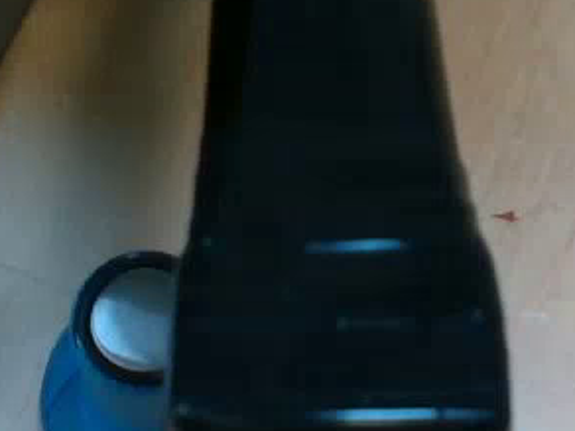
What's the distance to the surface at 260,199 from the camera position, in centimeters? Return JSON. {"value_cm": 9.8}
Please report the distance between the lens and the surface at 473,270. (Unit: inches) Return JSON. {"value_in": 3.7}
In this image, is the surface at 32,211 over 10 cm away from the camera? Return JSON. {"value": true}
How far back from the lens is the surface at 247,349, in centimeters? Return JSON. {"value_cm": 8.9}
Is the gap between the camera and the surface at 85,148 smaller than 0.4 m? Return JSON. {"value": true}
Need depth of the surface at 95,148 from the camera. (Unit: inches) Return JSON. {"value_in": 11.2}
